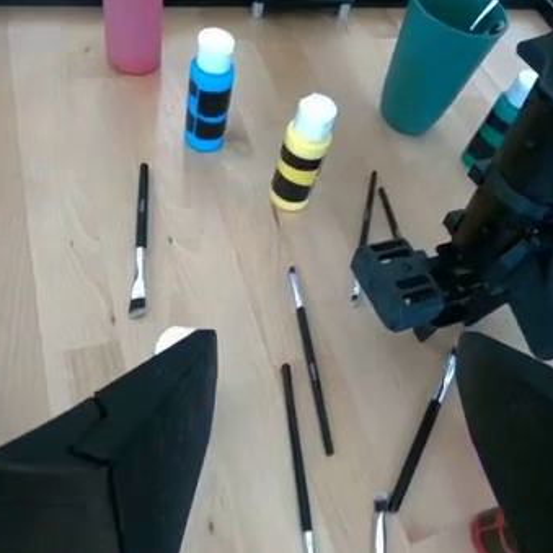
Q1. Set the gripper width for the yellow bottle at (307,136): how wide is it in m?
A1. About 0.030 metres across.

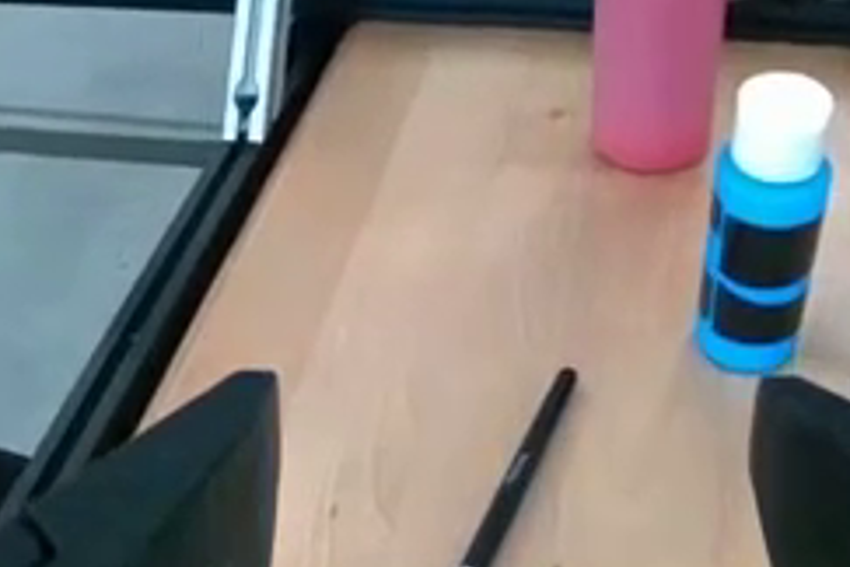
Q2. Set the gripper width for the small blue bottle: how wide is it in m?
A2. About 0.033 metres across.

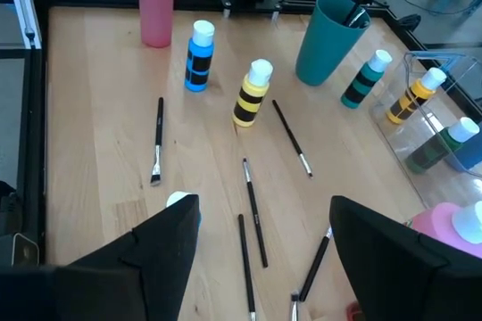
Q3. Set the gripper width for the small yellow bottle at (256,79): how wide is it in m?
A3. About 0.029 metres across.

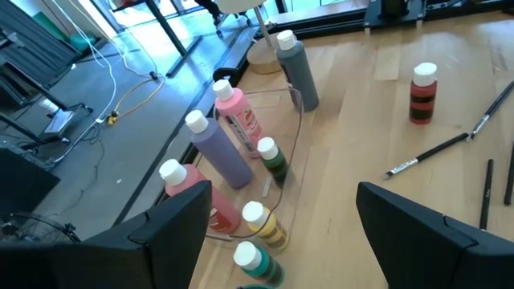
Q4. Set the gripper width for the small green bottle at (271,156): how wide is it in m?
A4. About 0.031 metres across.

